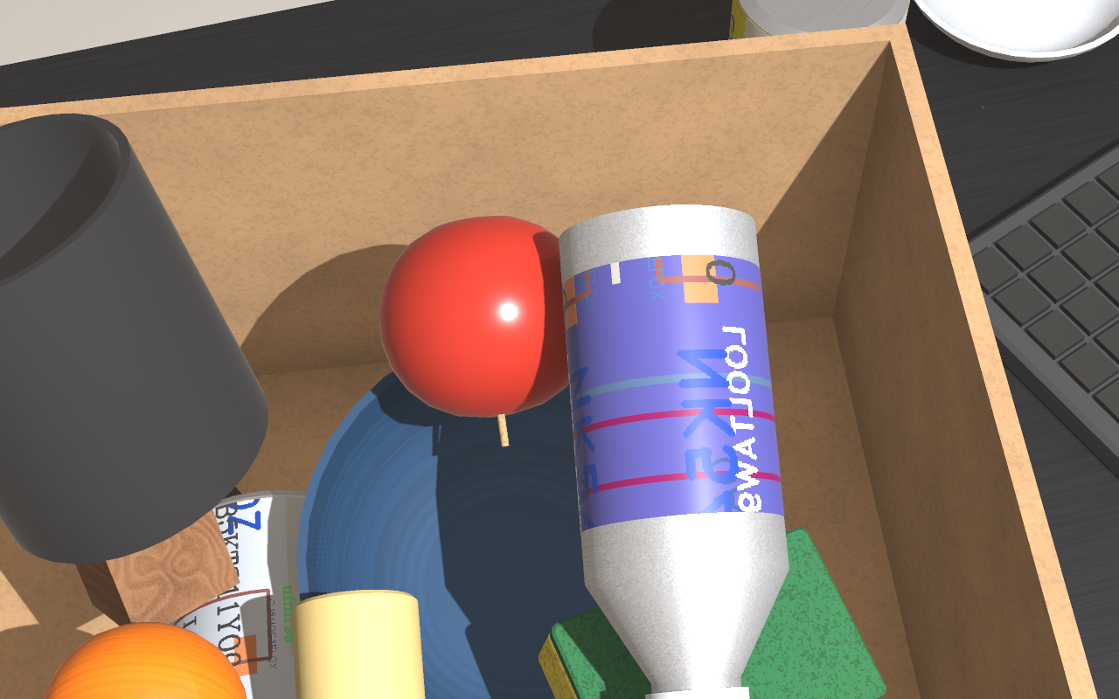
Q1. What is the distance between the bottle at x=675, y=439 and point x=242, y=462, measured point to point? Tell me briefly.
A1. My estimate is 0.14 m.

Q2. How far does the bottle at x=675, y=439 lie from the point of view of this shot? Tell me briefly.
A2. The depth is 0.53 m.

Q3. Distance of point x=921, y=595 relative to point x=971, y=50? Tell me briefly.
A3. The distance is about 0.29 m.

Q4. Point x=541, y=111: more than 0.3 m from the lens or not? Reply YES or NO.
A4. YES.

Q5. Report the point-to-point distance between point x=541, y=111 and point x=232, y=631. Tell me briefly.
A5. Approximately 0.20 m.

